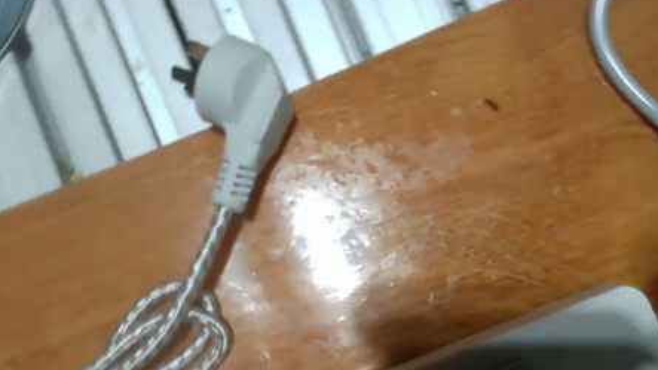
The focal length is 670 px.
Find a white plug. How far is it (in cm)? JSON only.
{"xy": [242, 100], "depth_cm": 26.0}
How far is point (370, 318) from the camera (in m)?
0.282
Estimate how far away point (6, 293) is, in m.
0.296
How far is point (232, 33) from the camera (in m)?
0.296
